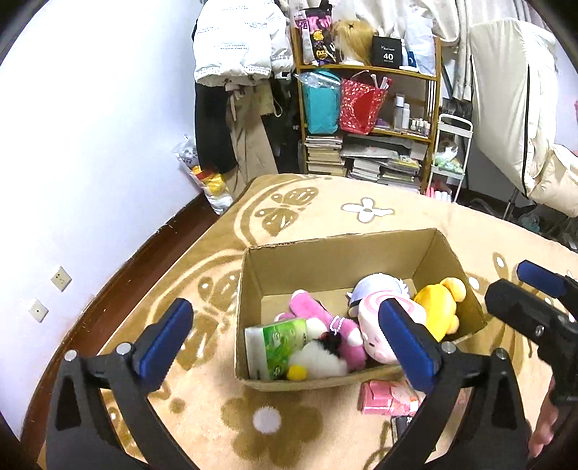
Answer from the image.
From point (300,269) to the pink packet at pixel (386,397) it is seven inches.
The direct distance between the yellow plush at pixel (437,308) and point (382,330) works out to six inches.
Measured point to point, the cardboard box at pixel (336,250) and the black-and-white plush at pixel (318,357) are five inches apart.
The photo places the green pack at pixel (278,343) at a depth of seven inches.
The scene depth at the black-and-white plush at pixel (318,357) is seven inches.
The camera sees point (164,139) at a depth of thirty-seven inches.
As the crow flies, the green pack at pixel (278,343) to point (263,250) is four inches.
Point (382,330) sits four inches from the camera.
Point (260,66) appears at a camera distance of twenty-six inches.
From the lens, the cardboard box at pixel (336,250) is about ten inches away.
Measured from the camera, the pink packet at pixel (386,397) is seven inches away.
